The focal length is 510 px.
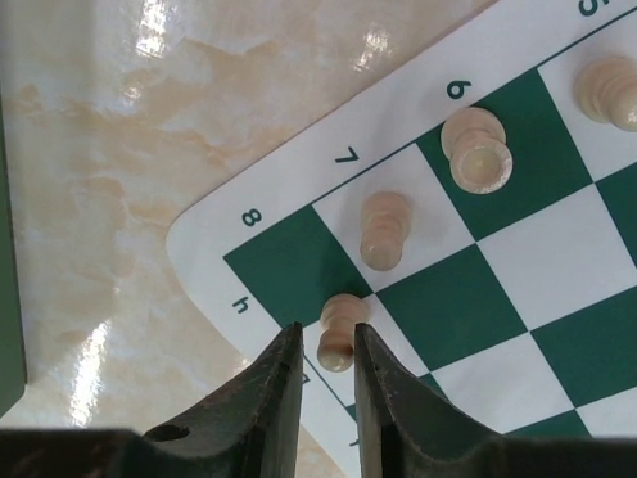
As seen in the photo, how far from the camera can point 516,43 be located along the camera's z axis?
0.427 feet

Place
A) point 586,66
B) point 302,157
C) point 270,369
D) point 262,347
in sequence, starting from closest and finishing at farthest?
point 270,369
point 586,66
point 302,157
point 262,347

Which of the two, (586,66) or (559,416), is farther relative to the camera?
(559,416)

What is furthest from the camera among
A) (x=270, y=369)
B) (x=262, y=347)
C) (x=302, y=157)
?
(x=262, y=347)

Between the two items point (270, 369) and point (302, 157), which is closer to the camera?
point (270, 369)

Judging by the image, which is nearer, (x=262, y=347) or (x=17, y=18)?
(x=17, y=18)

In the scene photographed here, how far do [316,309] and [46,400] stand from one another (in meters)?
0.137

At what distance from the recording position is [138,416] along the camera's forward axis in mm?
216

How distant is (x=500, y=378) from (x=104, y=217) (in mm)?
149

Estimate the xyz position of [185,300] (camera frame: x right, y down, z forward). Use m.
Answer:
(-0.048, 0.022, 0.186)

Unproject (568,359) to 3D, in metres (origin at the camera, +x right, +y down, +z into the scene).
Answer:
(0.084, 0.040, 0.163)

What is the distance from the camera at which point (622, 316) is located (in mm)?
154

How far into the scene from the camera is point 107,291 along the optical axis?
191mm

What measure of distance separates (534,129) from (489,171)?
3.4cm

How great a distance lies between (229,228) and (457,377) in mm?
95

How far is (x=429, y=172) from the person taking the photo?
0.148 m

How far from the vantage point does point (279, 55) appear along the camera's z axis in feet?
0.474

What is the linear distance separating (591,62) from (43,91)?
16.1 centimetres

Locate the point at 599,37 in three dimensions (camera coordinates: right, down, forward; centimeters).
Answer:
(7.1, -5.1, 12.6)

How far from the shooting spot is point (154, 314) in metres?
0.191

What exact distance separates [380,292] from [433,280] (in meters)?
0.018

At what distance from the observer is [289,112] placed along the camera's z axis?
0.150 m

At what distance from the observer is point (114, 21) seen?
15.0cm
